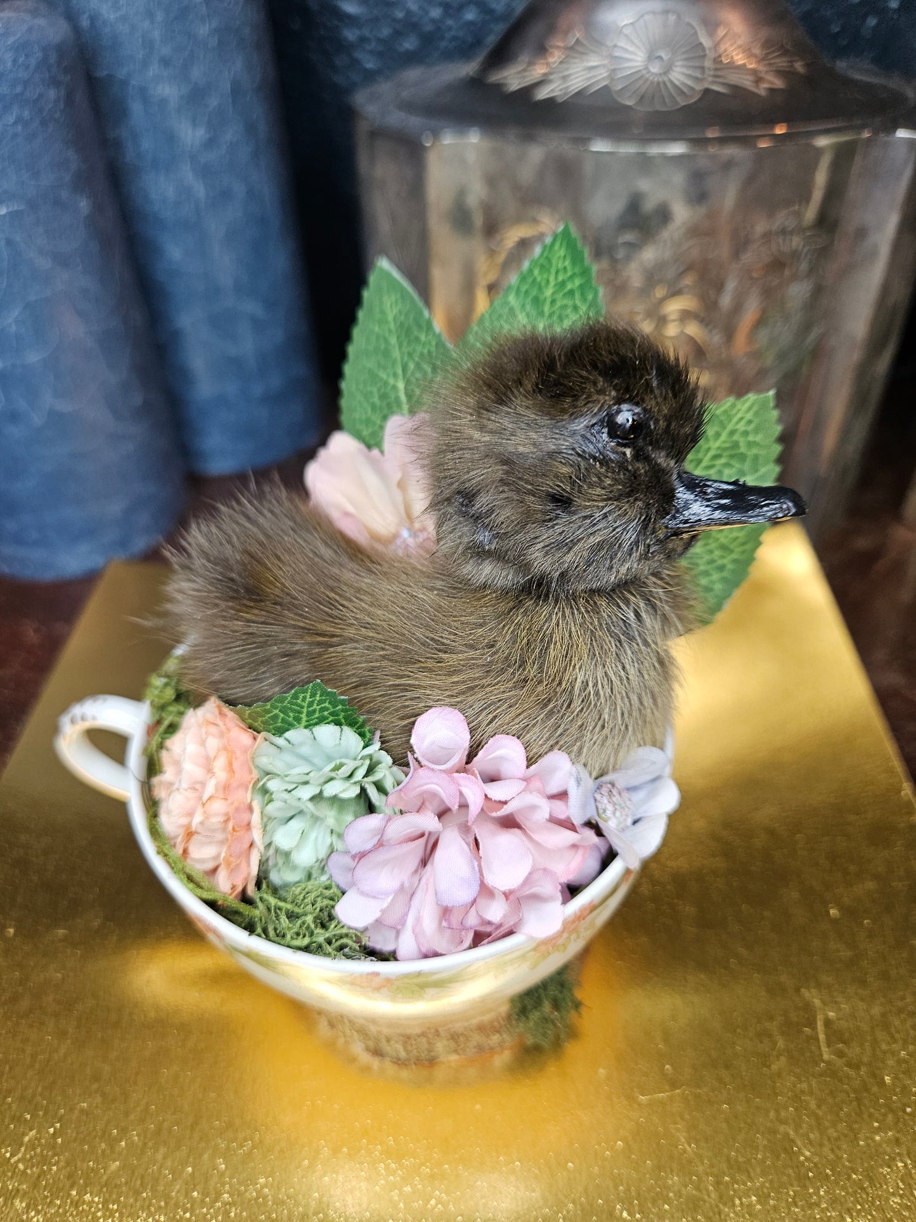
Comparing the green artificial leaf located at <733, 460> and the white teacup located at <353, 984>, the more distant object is the green artificial leaf.
